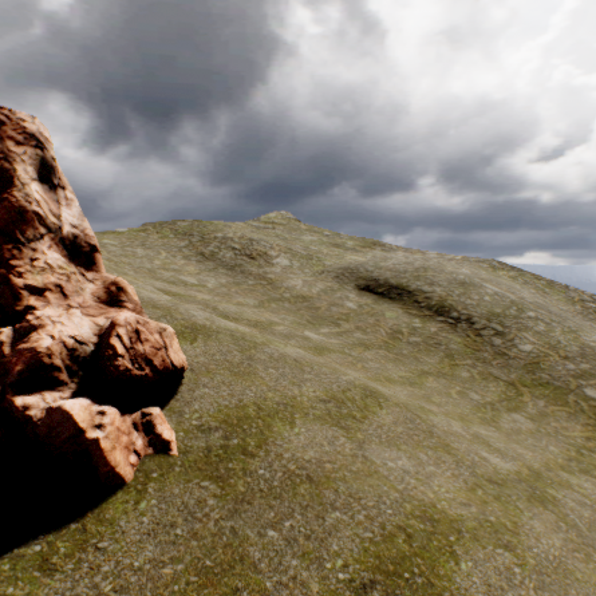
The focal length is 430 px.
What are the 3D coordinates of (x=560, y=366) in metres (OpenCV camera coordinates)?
(12.24, 3.35, 21.21)

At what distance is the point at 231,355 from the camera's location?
9356 mm

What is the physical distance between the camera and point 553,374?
2060 centimetres

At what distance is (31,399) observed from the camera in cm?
557

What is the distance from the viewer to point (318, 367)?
10546 mm

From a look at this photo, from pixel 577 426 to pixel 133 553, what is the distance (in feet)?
59.8

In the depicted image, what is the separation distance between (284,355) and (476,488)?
487 centimetres

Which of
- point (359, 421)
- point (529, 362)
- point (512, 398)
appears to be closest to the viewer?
point (359, 421)

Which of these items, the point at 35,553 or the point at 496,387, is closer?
the point at 35,553

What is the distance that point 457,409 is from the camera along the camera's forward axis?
1614 cm

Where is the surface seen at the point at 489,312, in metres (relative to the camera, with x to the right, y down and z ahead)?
(11.05, 1.02, 26.26)

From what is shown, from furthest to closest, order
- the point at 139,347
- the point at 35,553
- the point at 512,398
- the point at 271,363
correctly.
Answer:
the point at 512,398
the point at 271,363
the point at 139,347
the point at 35,553

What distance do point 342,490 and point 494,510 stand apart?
10.1 feet

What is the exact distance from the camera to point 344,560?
519 centimetres

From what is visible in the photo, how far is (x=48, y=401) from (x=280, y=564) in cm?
391

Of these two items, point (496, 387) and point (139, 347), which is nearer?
point (139, 347)

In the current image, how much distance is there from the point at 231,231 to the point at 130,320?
102 ft

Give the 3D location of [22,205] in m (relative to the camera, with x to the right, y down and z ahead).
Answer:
(-5.46, -1.80, 8.18)

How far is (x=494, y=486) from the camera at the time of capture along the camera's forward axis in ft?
28.0

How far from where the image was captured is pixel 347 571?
5.07 metres

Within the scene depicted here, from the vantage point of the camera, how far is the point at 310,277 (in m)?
31.0

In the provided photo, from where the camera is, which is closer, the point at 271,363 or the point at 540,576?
the point at 540,576

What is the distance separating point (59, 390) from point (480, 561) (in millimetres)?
6528
